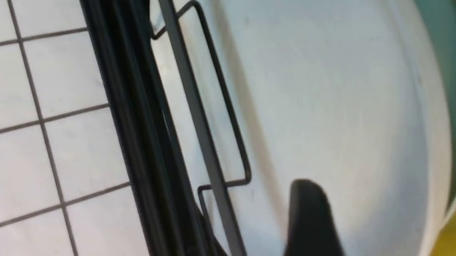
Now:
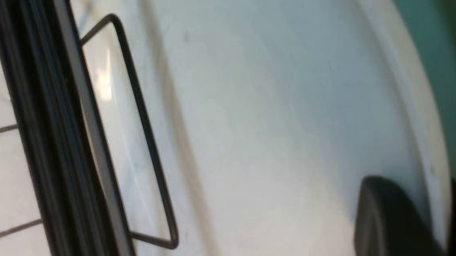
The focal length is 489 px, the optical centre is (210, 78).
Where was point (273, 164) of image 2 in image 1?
[317, 126]
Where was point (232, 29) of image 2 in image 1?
[282, 17]
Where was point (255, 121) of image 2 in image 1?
[302, 91]
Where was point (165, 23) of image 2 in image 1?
[225, 17]
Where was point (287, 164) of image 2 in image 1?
[329, 123]
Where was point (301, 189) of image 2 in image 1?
[341, 142]
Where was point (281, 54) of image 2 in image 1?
[323, 33]
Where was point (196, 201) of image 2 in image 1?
[253, 167]
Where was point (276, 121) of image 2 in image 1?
[319, 88]
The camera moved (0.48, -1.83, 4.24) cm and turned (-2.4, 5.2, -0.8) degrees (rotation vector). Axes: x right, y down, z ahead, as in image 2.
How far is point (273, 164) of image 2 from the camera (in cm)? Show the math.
Match in image 1: (317, 126)
Lens distortion: small
Without the rotation = (317, 126) rotated by (2.4, -5.2, 0.8) degrees = (270, 106)
Parallax in y = 106 − 164 = -58 px
Pixels from centre = 106 − 78 = 28 px
Depth = (focal length × move down − pixels from centre × move ahead) / parallax = (489 × (-1.83) − 28 × 4.24) / (-58) = (-894.87 − 118.72) / (-58) = -1013.59 / (-58) = 17.5 cm
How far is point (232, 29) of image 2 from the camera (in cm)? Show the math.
Match in image 1: (282, 17)
Lens distortion: small
Without the rotation = (282, 17) rotated by (2.4, -5.2, 0.8) degrees = (238, -3)
Parallax in y = -3 − 29 = -32 px
Pixels from centre = -3 − 78 = -81 px
Depth = (focal length × move down − pixels from centre × move ahead) / parallax = (489 × (-1.83) − (-81) × 4.24) / (-32) = (-894.87 − (-343.44)) / (-32) = -551.43 / (-32) = 17.2 cm
